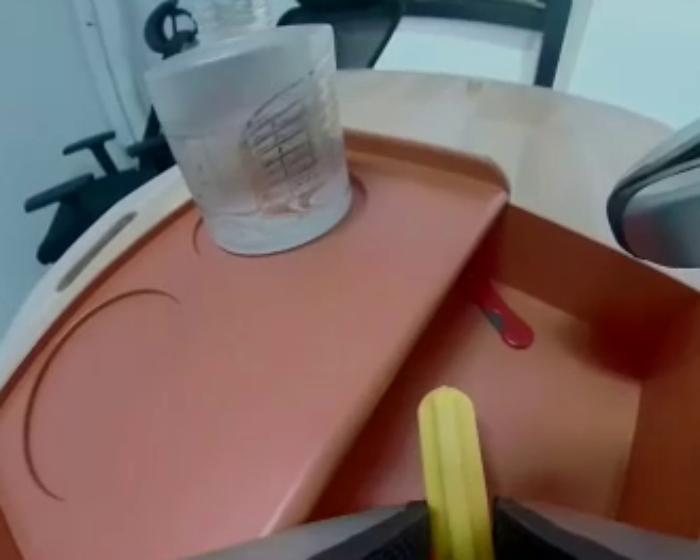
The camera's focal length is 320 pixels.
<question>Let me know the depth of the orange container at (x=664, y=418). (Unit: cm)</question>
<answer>8.6 centimetres from the camera.</answer>
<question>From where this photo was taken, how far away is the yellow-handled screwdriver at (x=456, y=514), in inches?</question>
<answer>3.2 inches, roughly.</answer>
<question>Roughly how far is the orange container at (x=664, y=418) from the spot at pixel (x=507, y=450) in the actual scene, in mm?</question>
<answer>It comes to 76 millimetres.</answer>
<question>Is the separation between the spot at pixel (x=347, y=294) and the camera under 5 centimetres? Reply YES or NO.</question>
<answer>NO.</answer>
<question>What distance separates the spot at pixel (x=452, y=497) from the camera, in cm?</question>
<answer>Roughly 8.5 centimetres from the viewpoint.</answer>
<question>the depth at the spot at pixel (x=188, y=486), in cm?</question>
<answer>The depth is 7.3 centimetres.</answer>
